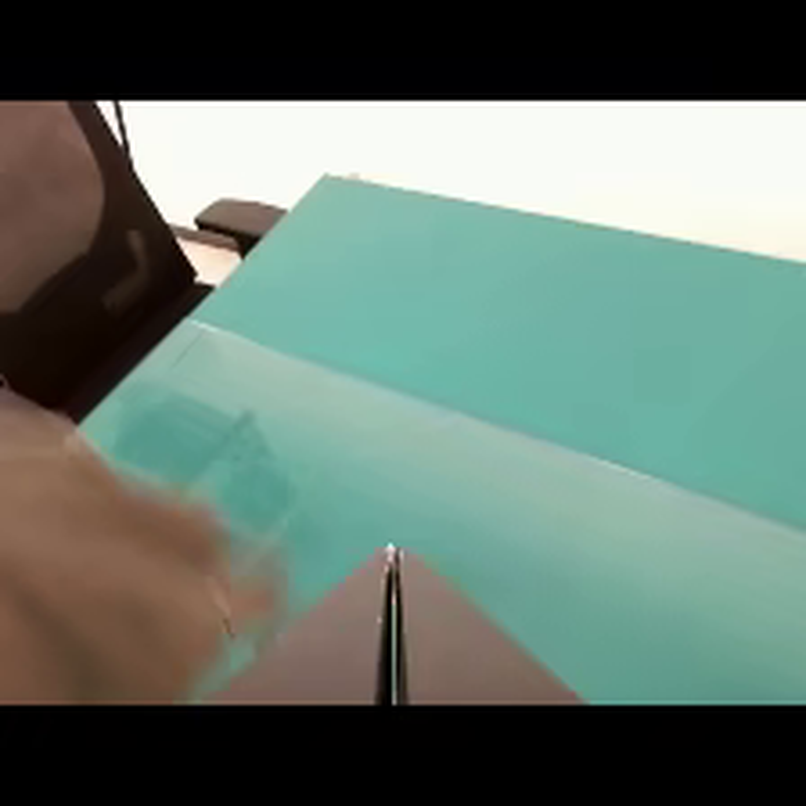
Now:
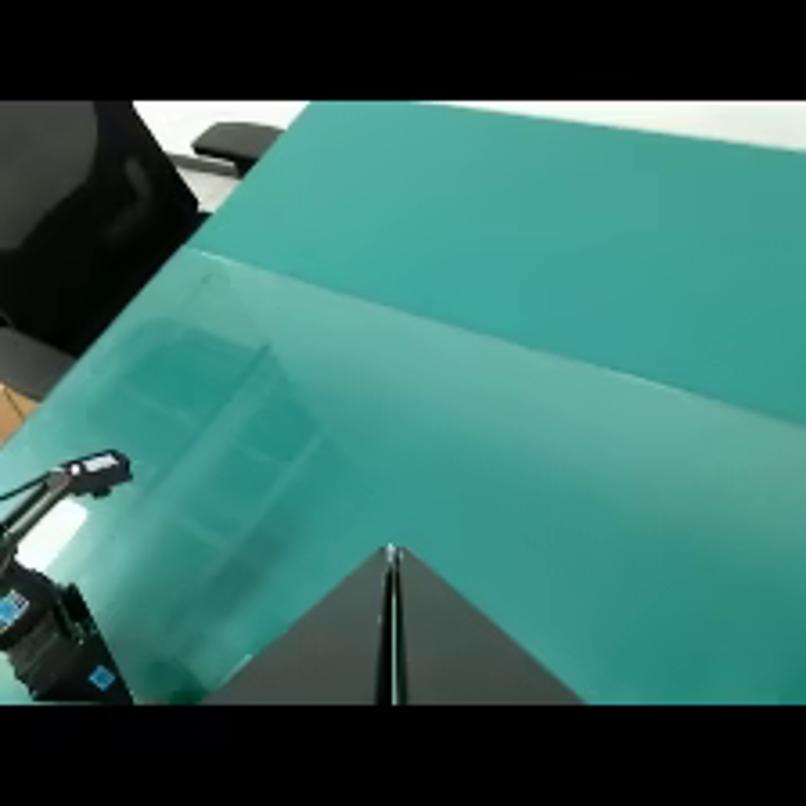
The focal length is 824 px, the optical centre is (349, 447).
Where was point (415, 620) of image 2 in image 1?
on the gripper
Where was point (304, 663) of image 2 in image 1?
on the gripper
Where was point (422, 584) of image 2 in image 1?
on the gripper
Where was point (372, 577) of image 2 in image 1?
on the gripper
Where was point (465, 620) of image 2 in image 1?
on the gripper
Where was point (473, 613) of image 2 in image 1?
on the gripper
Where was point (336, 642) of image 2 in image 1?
on the gripper
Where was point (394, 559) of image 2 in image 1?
on the gripper
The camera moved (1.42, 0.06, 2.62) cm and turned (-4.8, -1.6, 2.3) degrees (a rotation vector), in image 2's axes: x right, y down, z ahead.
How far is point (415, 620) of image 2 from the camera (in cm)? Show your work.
In image 1: it moves with the camera, so can't triangulate
Depth ≈ 12.9 cm
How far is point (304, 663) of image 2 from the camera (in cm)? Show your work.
In image 1: it moves with the camera, so can't triangulate
Depth ≈ 11.4 cm
